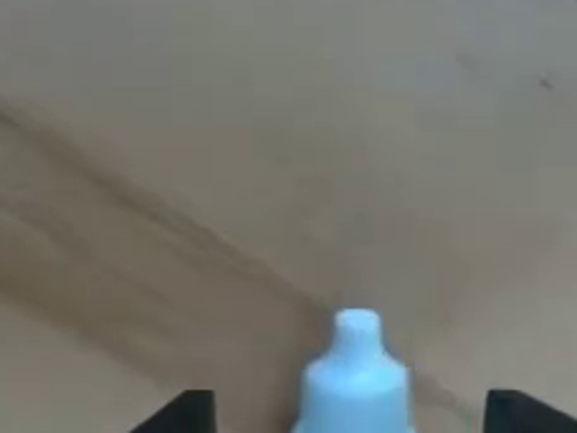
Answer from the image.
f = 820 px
* **lens-to-spot at pixel (163, 431) distance:** 89mm
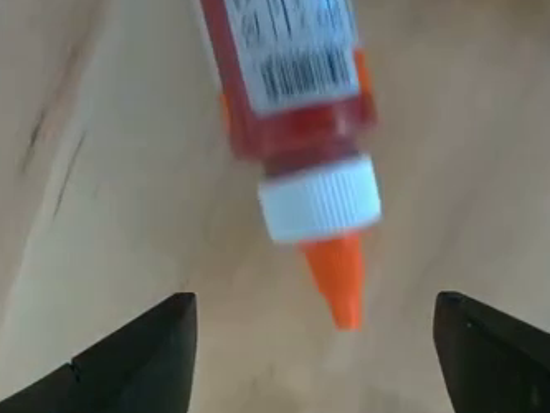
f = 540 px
* **lens-to-spot at pixel (43, 202) distance:** 152mm
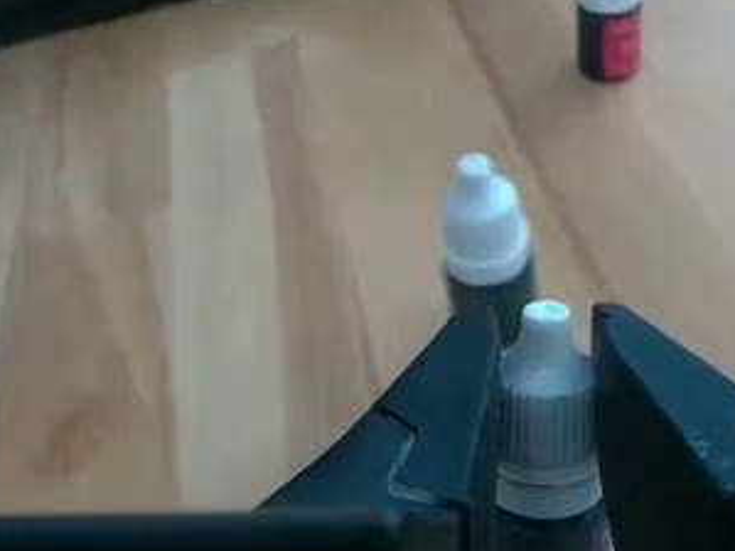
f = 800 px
* **lens-to-white-capped dark bottle at pixel (546, 510) distance:** 98mm
